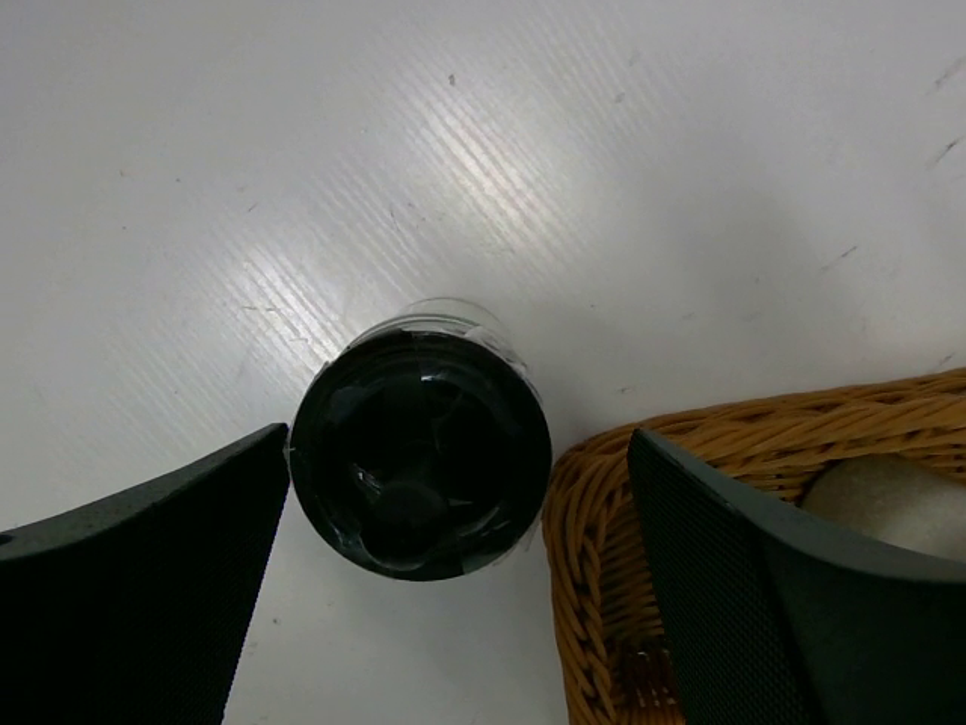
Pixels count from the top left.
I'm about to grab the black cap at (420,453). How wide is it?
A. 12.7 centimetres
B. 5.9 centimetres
B.

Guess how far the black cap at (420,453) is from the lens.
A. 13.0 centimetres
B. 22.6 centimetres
A.

